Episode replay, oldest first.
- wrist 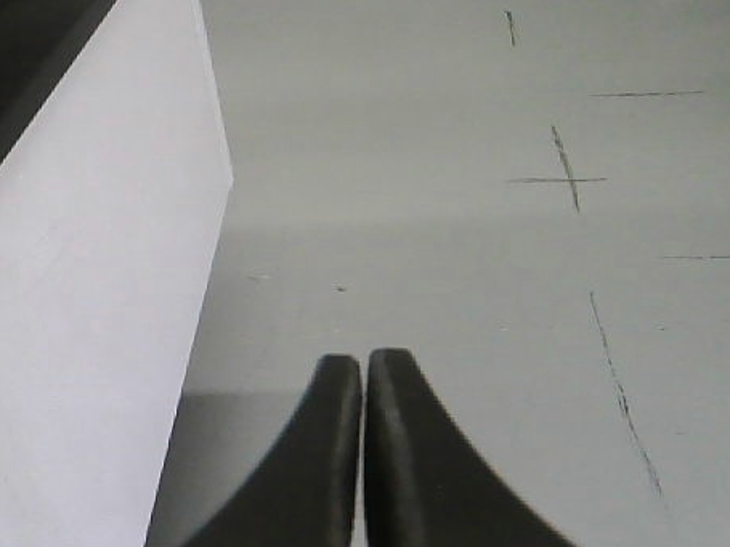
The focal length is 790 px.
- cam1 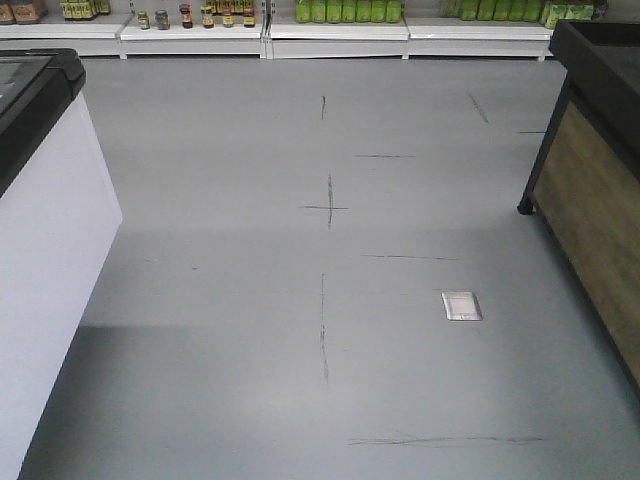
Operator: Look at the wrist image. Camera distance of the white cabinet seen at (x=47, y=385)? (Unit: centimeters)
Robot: 52
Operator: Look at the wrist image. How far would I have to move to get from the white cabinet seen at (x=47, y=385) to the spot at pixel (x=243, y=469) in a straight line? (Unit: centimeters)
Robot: 73
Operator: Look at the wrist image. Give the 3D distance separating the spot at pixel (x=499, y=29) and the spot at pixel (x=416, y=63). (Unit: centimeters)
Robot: 35
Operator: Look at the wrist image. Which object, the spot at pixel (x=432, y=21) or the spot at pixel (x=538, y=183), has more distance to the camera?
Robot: spot at pixel (x=432, y=21)
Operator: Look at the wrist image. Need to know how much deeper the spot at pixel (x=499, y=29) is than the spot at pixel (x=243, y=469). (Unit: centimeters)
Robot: 124
